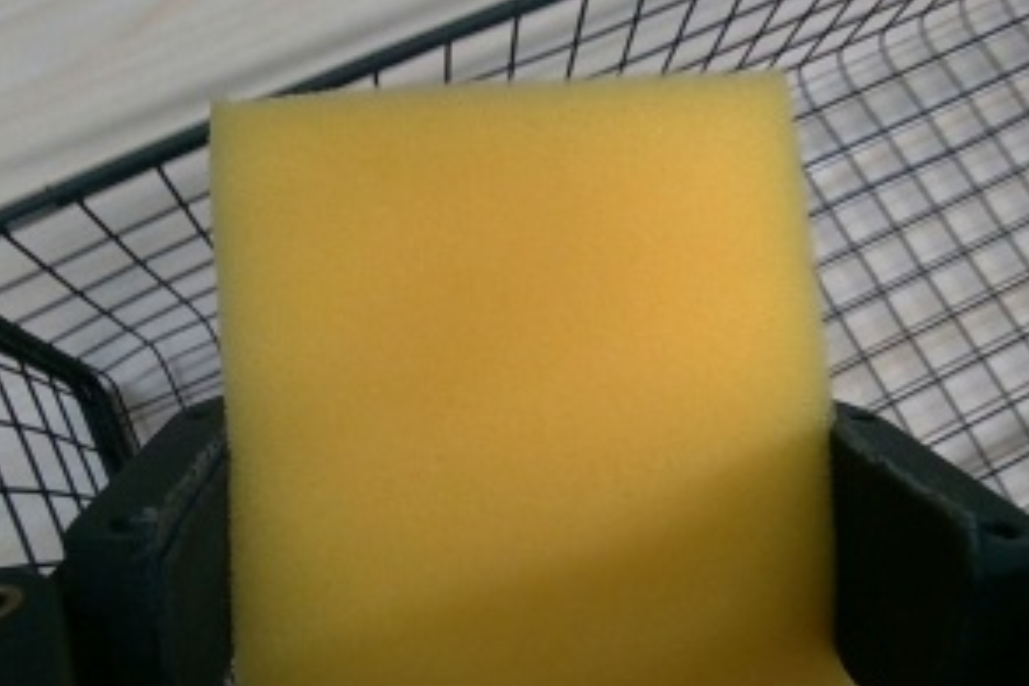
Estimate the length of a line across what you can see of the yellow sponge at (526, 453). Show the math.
Actual size ≈ 6.4 cm
Endpoints: (233, 468), (824, 438)
Size in the image = √((824 − 233)² + (468 − 438)²) = 592 px
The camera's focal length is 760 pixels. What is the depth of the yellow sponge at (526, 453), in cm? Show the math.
Distance = focal length × actual size / size in the image = 760 × 6.4 / 592 = 8.2 cm
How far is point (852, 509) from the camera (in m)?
0.080
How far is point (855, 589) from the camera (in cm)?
8.0
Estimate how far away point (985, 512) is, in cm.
6.8
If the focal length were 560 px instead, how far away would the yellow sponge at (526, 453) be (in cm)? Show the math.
Distance = focal length × actual size / size in the image = 560 × 6.4 / 592 = 6.1 cm
